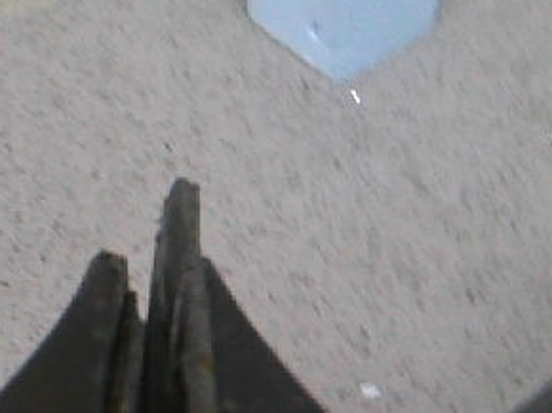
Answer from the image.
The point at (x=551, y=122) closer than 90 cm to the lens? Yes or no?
Yes
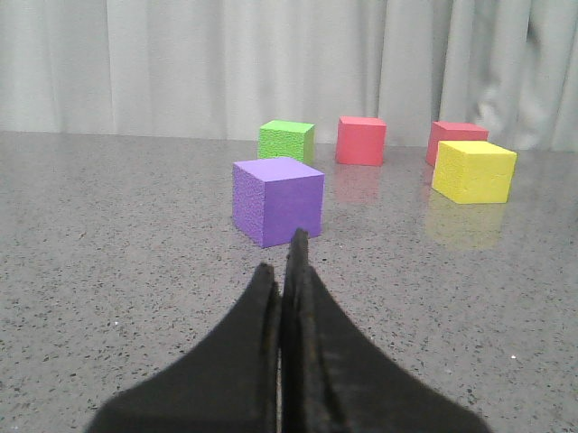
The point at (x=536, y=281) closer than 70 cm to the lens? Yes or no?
Yes
